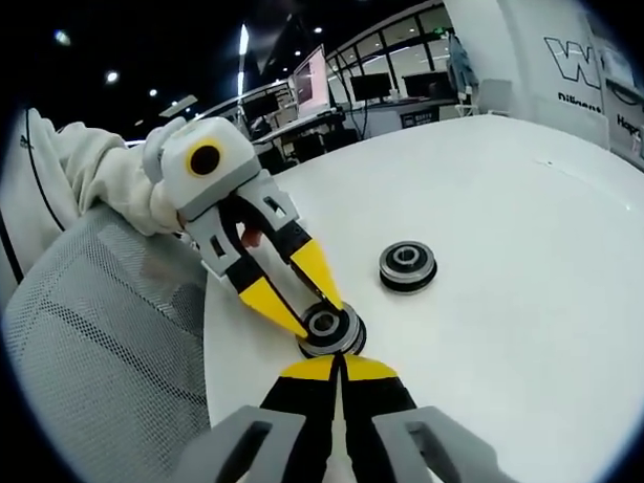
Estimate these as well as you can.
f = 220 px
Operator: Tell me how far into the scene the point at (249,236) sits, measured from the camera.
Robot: 19.9 centimeters
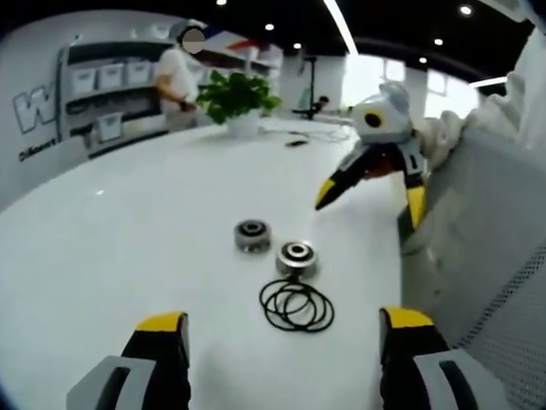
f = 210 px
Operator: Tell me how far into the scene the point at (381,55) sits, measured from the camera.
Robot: 348.5 centimeters
